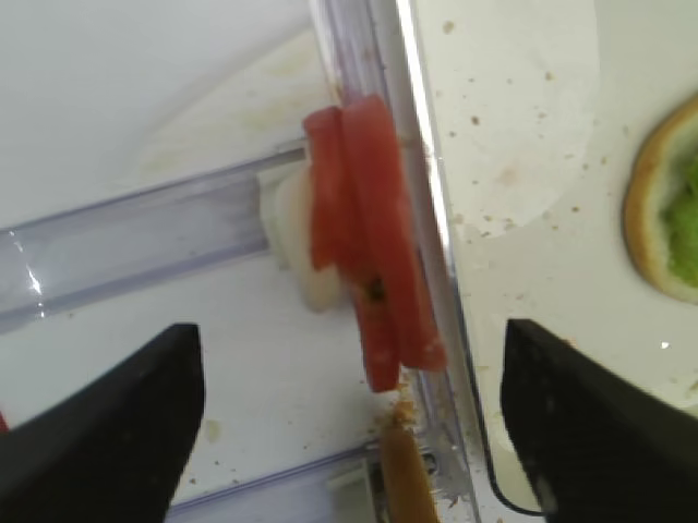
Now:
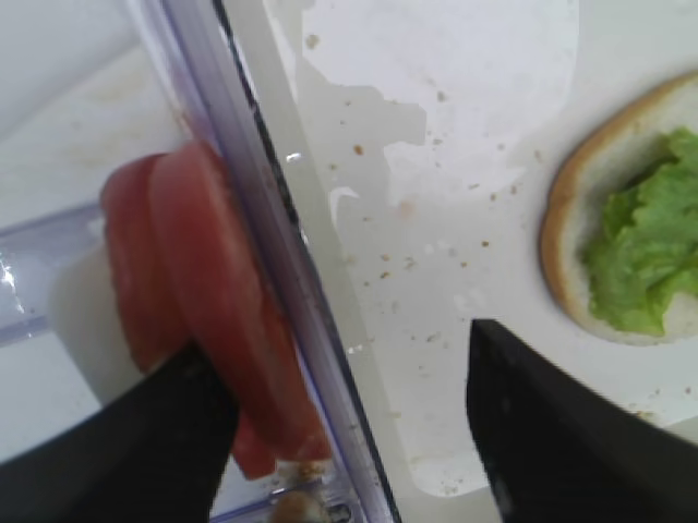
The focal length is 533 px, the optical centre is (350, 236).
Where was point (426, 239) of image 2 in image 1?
[526, 202]
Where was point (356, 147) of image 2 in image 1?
[473, 118]
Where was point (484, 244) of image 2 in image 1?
[574, 209]
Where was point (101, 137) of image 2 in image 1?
[270, 104]
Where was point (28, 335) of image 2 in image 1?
[187, 274]
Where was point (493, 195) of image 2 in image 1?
[585, 165]
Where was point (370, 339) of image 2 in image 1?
[467, 294]
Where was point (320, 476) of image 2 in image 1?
[411, 427]
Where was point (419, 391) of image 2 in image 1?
hidden
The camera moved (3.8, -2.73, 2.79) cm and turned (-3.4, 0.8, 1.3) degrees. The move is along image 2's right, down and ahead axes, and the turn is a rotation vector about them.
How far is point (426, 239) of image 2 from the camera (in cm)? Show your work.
Same point in image 1: (526, 202)
Lens distortion: small
Without the rotation = (526, 202) rotated by (3.4, -0.8, -1.3) degrees = (518, 166)
Parallax in x = 518 - 426 = 92 px
Pixels from centre = 518 - 350 = 168 px
Depth = (focal length × move right - pixels from centre × move ahead) / parallax = (533 × 3.8 - 168 × 2.79) / 92 = (2025.4 - 468.72) / 92 = 1556.68 / 92 = 16.9 cm
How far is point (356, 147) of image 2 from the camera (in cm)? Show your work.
Same point in image 1: (473, 118)
Lens distortion: small
Without the rotation = (473, 118) rotated by (3.4, -0.8, -1.3) degrees = (464, 82)
Parallax in x = 464 - 356 = 108 px
Pixels from centre = 464 - 350 = 114 px
Depth = (focal length × move right - pixels from centre × move ahead) / parallax = (533 × 3.8 - 114 × 2.79) / 108 = (2025.4 - 318.06) / 108 = 1707.34 / 108 = 15.8 cm
